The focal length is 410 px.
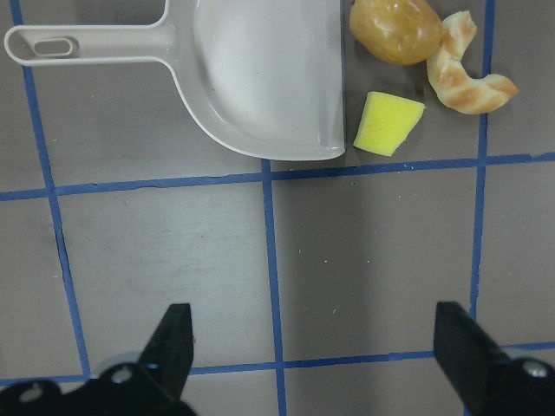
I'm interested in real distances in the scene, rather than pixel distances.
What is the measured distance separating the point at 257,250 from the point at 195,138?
0.477 ft

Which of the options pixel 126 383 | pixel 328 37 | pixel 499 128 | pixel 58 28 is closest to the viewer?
pixel 126 383

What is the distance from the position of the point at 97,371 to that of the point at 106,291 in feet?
0.360

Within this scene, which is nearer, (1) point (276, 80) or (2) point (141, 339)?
(1) point (276, 80)

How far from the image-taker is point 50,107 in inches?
16.87

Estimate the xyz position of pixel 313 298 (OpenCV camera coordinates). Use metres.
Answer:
(0.035, 0.110, 0.488)

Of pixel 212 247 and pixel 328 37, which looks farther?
pixel 212 247

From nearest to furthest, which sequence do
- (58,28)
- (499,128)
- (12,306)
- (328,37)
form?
(58,28)
(328,37)
(499,128)
(12,306)

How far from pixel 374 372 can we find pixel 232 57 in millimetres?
411

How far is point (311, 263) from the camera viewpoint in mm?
477

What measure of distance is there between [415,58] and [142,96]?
282mm

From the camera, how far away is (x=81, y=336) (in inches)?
19.43

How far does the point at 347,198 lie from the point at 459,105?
0.493 feet

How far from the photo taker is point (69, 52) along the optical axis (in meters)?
0.343

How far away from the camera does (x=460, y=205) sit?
1.523 feet

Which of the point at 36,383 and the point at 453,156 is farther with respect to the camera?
the point at 453,156

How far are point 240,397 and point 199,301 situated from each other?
142mm

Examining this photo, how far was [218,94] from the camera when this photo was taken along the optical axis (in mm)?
427

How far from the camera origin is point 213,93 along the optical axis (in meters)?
0.427

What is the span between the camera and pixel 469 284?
48.7cm

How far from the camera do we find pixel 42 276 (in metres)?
0.474

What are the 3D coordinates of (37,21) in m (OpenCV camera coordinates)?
(-0.250, -0.188, 0.408)

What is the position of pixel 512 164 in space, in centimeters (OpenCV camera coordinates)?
(25.6, -4.8, 45.4)
